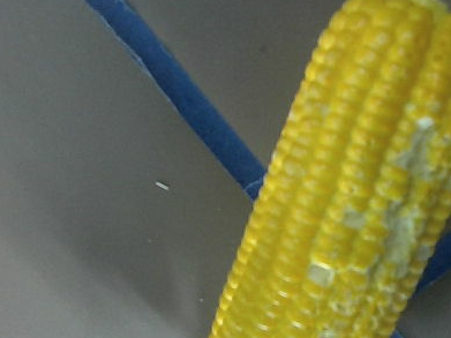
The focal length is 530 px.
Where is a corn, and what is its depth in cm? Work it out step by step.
Position in the image: (395, 106)
Endpoints: (256, 200), (423, 267)
Size in pixels = sqrt((423 - 256)^2 + (267 - 200)^2) = 180 px
True size: about 4.7 cm
Depth = focal length * true size / size in pixels = 530 * 4.7 / 180 = 13.8 cm
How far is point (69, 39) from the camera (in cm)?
16.8
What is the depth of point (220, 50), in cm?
16.9
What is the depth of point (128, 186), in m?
0.18
